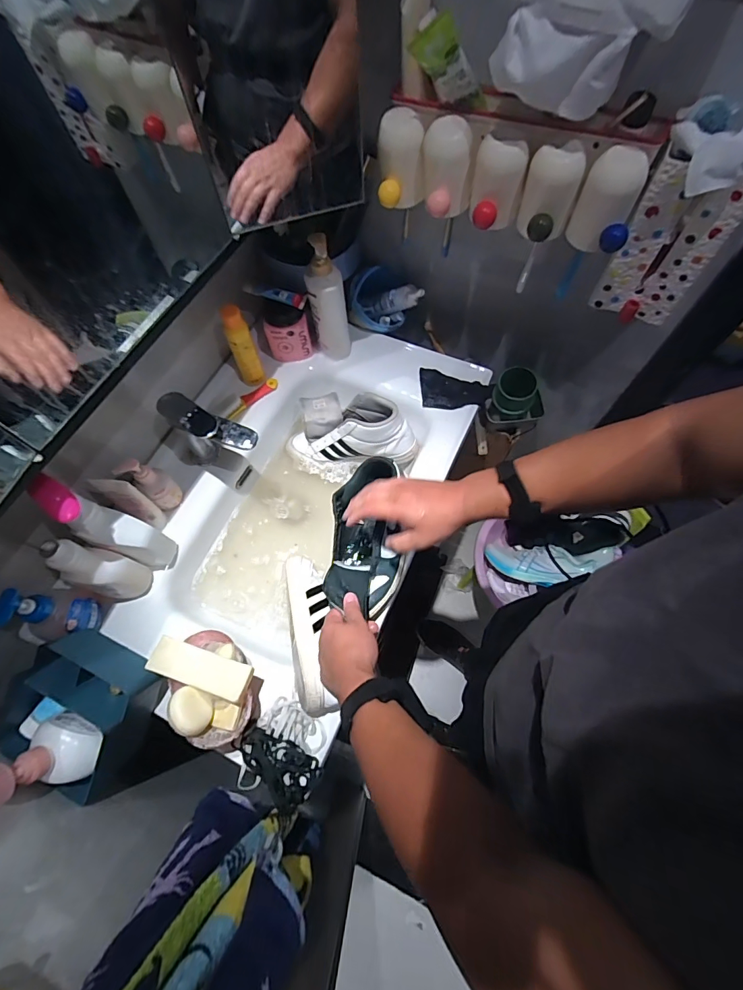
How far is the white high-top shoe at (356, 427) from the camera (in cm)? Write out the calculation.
Opposite edges: (288, 446), (418, 445)
True size across the line of sight ≈ 26.1 cm
Size in pixels = √((418 - 288)² + (446 - 445)²) = 130 px
Focal length ≈ 420 px
Depth = focal length × true size / size in pixels = 420 × 26.1 / 130 = 84.3 cm
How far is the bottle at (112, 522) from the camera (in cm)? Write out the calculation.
Opposite edges: (28, 491), (176, 562)
True size across the line of sight ≈ 23.7 cm
Size in pixels = √((176 - 28)² + (562 - 491)²) = 164 px
Depth = focal length × true size / size in pixels = 420 × 23.7 / 164 = 60.7 cm
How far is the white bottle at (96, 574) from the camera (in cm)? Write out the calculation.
Opposite edges: (39, 550), (151, 589)
True size across the line of sight ≈ 17.5 cm
Size in pixels = √((151 - 39)² + (589 - 550)²) = 119 px
Depth = focal length × true size / size in pixels = 420 × 17.5 / 119 = 61.8 cm
